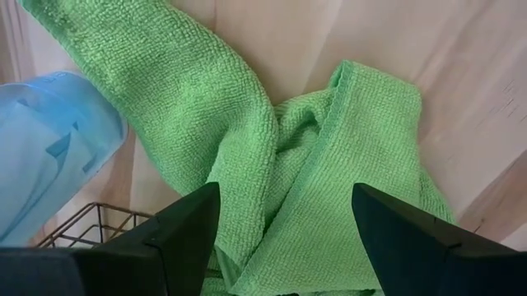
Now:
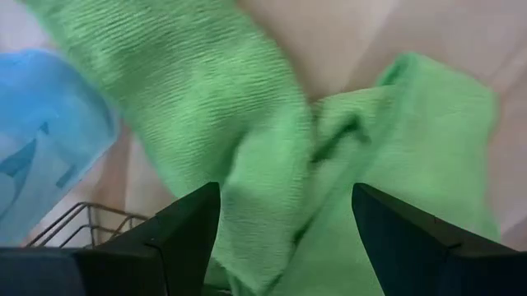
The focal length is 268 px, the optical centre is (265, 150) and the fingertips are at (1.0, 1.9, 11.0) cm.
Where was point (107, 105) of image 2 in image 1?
[118, 112]
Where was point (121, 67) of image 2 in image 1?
[125, 82]
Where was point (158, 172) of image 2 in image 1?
[156, 165]
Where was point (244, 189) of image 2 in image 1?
[225, 175]
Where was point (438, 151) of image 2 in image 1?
[379, 136]
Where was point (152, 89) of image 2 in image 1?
[150, 98]
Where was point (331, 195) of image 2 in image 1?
[297, 177]
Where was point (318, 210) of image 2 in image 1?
[288, 189]
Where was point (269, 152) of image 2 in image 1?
[243, 143]
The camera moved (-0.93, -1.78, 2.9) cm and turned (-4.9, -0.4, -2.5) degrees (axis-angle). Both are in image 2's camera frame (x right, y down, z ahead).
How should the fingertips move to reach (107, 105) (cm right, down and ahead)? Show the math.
Same point in image 1: (118, 112)
Lens distortion: small
Corrected for the turn = (118, 112) rotated by (4.9, 0.4, 2.5) degrees = (120, 82)
Shift in y = 82 − 105 = -23 px
Pixels from centre = 82 − 150 = -68 px
Depth = (focal length × move down − pixels from centre × move ahead) / shift = (268 × (-1.78) − (-68) × 2.9) / (-23) = (-477.04 − (-197.2)) / (-23) = -279.84 / (-23) = 12.2 cm
Right of the camera = (x − centre x) × depth / focal length = (107 − 265) × 12.2 / 268 = -7.2 cm
Down from the camera = (y − centre y) × depth / focal length = (105 − 150) × 12.2 / 268 = -2.0 cm
Offset = (right, down, depth) − fingertips = (-7.2, -2.0, 12.2) − (1.0, 1.9, 11.0) = (-8.2, -3.9, 1.2) cm
Would the fingertips close on that exact spot? no
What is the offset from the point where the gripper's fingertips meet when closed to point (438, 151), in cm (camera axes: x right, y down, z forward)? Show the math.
Same point in image 1: (379, 136)
Lens distortion: small
Corrected for the turn = (379, 136) rotated by (4.9, 0.4, 2.5) degrees = (383, 118)
Shift in x = 383 − 438 = -55 px
Pixels from centre = 383 − 265 = 118 px
Depth = (focal length × move right − pixels from centre × move ahead) / shift = (268 × (-0.93) − 118 × 2.9) / (-55) = (-249.24 − 342.2) / (-55) = -591.44 / (-55) = 10.8 cm
Right of the camera = (x − centre x) × depth / focal length = (438 − 265) × 10.8 / 268 = 7.0 cm
Down from the camera = (y − centre y) × depth / focal length = (151 − 150) × 10.8 / 268 = 0.0 cm
Offset = (right, down, depth) − fingertips = (7.0, 0.0, 10.8) − (1.0, 1.9, 11.0) = (6.0, -1.9, -0.2) cm
Would the fingertips close on that exact spot? no
